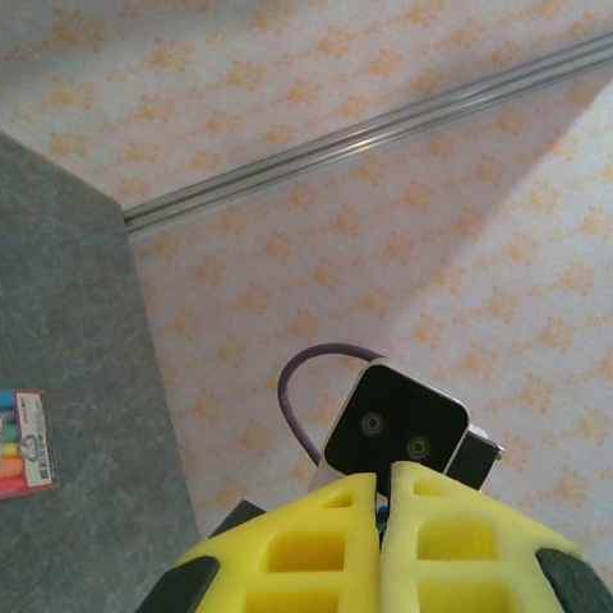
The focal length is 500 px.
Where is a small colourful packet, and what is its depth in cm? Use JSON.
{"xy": [15, 434], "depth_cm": 44.1}
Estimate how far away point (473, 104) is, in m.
0.825
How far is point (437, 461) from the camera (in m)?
0.177
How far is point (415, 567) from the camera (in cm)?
6.0
